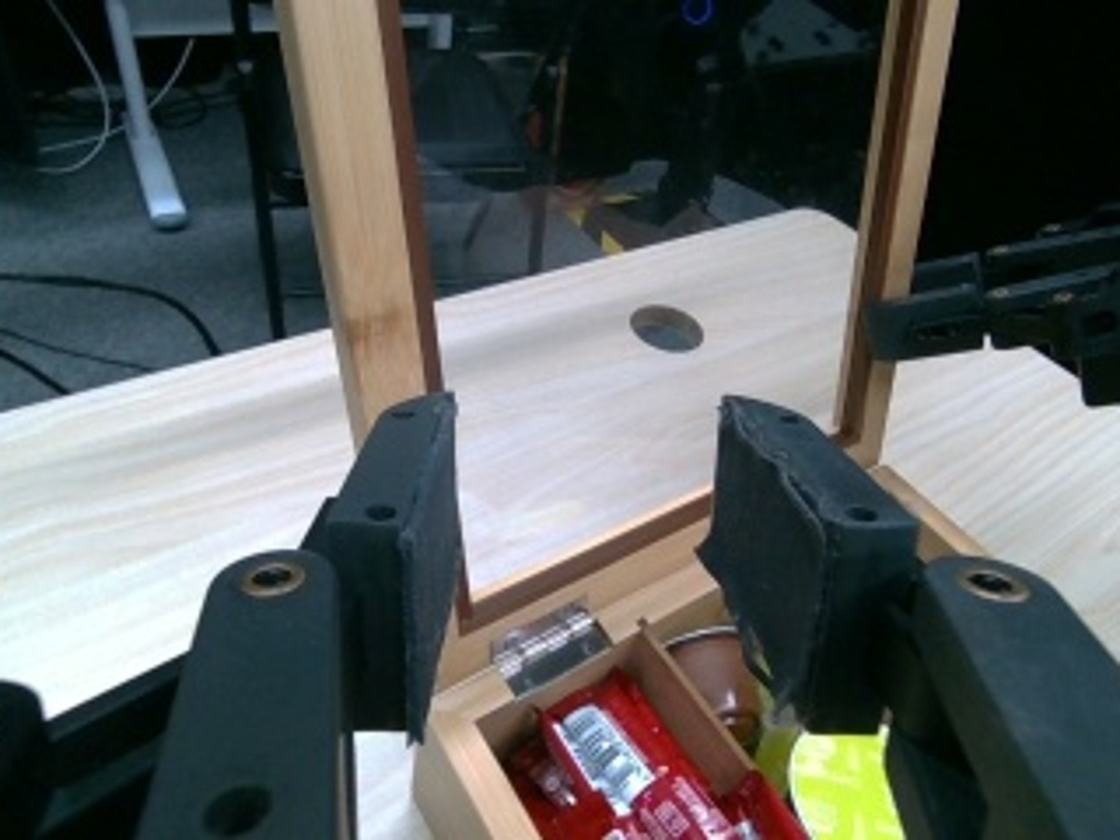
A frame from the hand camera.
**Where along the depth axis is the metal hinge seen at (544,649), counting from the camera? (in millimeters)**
approx. 247mm

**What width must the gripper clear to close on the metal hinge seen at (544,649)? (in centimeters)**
approx. 1.8cm

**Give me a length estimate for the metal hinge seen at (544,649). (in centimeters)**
approx. 3.7cm

